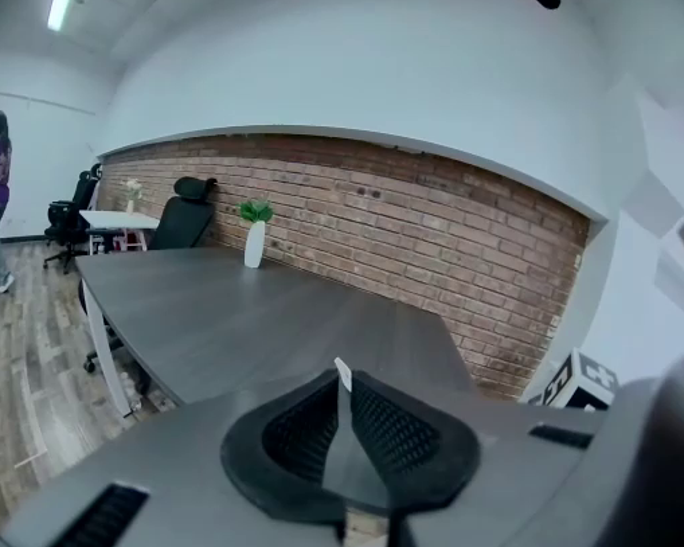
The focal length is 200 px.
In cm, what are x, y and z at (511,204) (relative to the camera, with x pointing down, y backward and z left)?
(-30.0, -71.2, -74.2)

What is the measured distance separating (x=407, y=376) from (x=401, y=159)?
33.73 inches

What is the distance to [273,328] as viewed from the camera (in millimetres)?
452

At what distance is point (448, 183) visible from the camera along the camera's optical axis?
78.0cm

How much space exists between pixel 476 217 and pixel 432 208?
20.0 centimetres

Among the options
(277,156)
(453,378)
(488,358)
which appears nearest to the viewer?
(453,378)

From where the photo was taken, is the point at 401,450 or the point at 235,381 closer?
the point at 401,450

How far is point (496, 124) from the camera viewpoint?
0.57 meters

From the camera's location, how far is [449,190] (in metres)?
0.78

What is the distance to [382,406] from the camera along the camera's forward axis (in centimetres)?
7.8

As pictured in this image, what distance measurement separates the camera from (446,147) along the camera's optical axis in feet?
2.12

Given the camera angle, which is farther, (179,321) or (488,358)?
(488,358)

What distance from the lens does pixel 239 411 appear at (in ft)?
0.73

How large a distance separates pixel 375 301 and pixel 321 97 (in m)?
0.95

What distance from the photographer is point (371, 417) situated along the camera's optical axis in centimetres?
8.4

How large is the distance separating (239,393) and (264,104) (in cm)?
121.5

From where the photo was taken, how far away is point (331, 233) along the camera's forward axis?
95.5cm

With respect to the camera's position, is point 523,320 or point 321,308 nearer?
point 321,308

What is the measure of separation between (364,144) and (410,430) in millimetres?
1033

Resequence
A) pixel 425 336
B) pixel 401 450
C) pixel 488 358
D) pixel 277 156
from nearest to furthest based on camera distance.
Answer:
pixel 401 450 → pixel 425 336 → pixel 488 358 → pixel 277 156

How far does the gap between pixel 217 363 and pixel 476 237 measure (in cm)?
97.7

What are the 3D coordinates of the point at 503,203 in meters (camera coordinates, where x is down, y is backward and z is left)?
(-0.304, -0.722, -0.704)

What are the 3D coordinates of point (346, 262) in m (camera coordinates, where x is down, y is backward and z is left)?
(-0.051, -0.953, -0.019)
